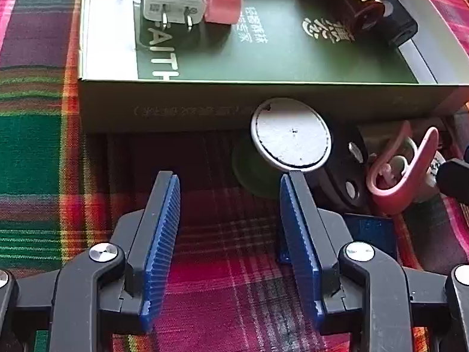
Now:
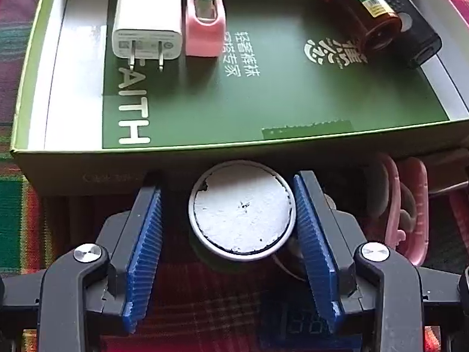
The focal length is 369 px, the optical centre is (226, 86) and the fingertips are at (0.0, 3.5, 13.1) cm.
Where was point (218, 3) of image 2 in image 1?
out of view
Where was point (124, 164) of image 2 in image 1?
[174, 99]
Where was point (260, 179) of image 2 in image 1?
[304, 114]
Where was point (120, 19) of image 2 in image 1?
out of view
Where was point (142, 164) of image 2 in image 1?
[192, 99]
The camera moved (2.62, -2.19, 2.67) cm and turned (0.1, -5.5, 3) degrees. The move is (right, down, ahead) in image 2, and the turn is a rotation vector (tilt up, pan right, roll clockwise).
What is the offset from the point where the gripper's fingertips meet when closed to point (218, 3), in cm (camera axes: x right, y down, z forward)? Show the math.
In image 1: out of view, so can't triangulate
Depth by eye ≈ 18.3 cm
Right of the camera = (x − centre x) × depth / focal length = (218 − 226) × 18.3 / 369 = -0.4 cm
Down from the camera = (y − centre y) × depth / focal length = (3 − 86) × 18.3 / 369 = -4.1 cm
Offset = (right, down, depth) − fingertips = (-0.4, -4.1, 18.3) − (0.0, 3.5, 13.1) = (-0.4, -7.6, 5.2) cm
If I closed now, would that point be between the fingertips? no
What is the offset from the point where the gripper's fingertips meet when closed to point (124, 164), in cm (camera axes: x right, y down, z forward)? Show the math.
In image 1: (174, 99)
Lens distortion: small
With the camera's turn undone = (174, 99) rotated by (-0.1, 5.5, -3) degrees = (210, 101)
Disparity in x = 210 − 124 = 86 px
Pixels from centre = 210 − 226 = -16 px
Depth = (focal length × move right − pixels from centre × move ahead) / disparity = (369 × 2.62 − (-16) × 2.67) / 86 = (966.78 − (-42.72)) / 86 = 1009.5 / 86 = 11.7 cm
Right of the camera ≈ -3.4 cm
Down from the camera ≈ 2.6 cm
Offset = (right, down, depth) − fingertips = (-3.4, 2.6, 11.7) − (0.0, 3.5, 13.1) = (-3.4, -0.9, -1.4) cm
If I closed now, would that point be between the fingertips? maybe
